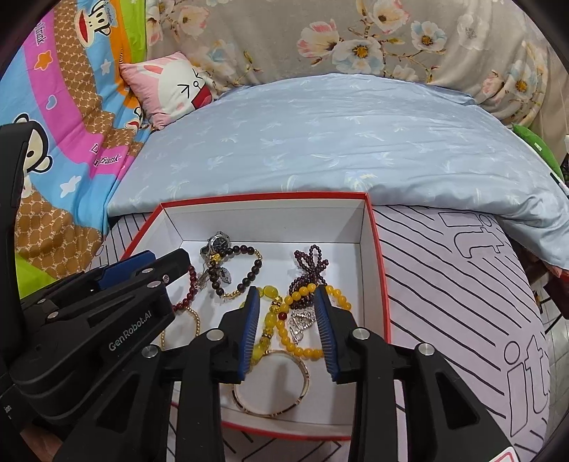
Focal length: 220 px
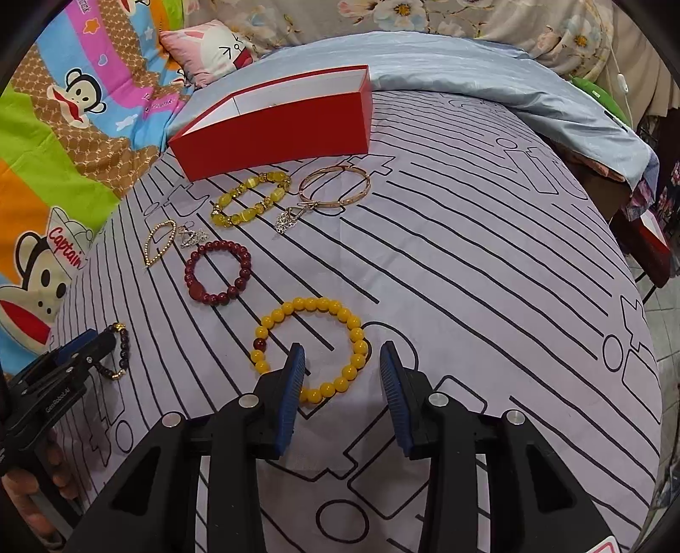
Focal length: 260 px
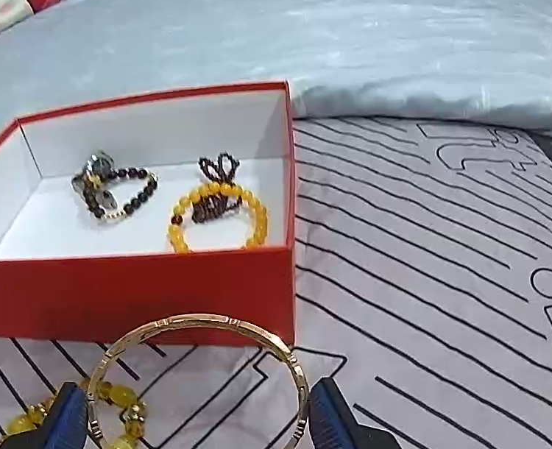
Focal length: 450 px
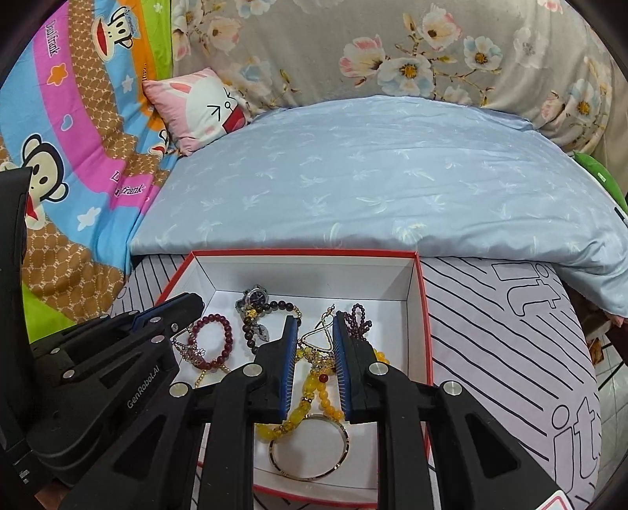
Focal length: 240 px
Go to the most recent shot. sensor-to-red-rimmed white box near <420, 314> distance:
6.2 inches
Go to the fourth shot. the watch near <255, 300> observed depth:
9.5 inches
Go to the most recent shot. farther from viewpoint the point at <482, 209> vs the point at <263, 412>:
The point at <482, 209>
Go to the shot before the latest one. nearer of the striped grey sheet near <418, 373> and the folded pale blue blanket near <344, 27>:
The striped grey sheet
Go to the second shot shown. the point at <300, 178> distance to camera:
9.0 inches
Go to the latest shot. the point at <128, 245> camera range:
13.6 inches
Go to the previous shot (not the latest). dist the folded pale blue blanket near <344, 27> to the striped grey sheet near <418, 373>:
17.6 inches
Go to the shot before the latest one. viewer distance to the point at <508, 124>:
15.5 inches
